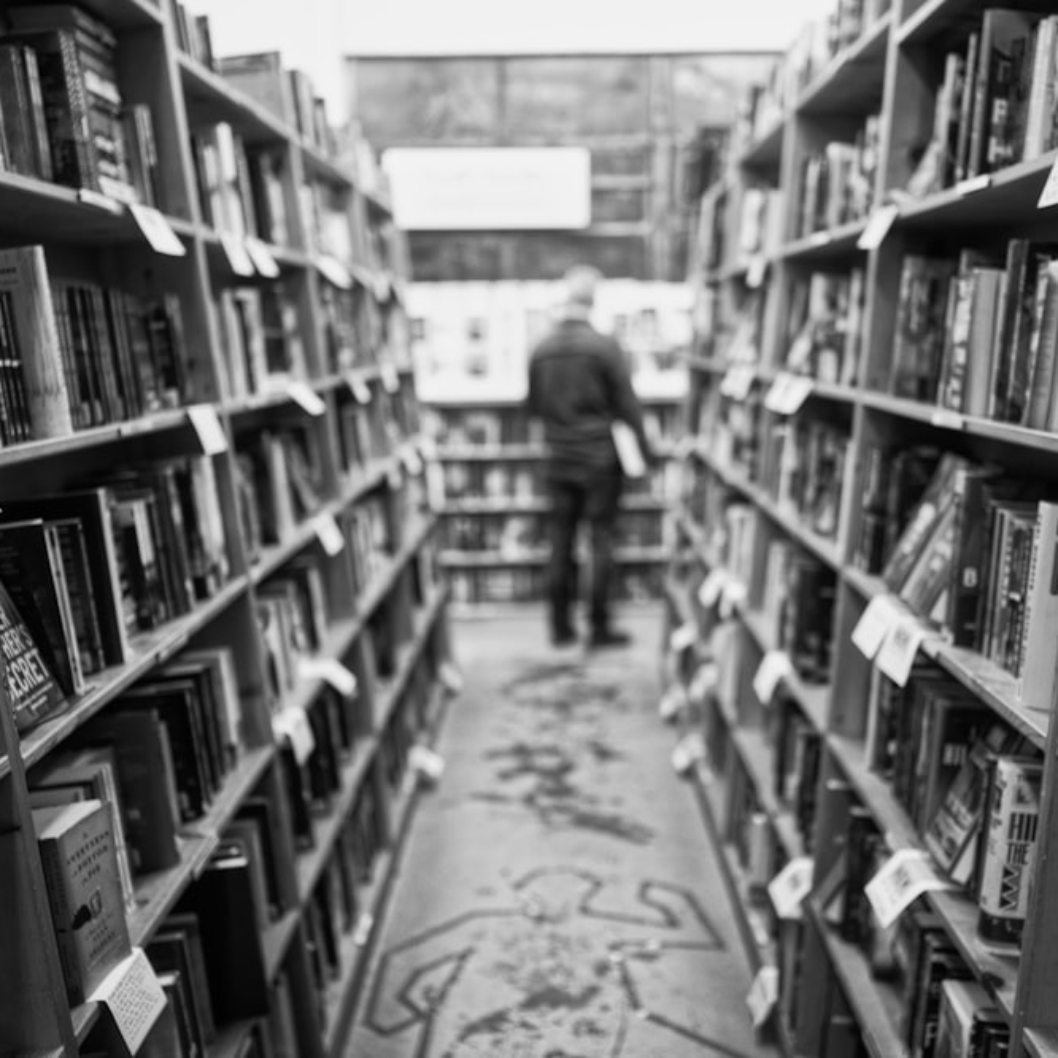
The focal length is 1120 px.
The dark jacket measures 0.43 m across.
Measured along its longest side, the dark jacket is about 0.62 m.
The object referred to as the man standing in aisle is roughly 1.55 m long.
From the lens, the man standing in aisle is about 4.60 m away.
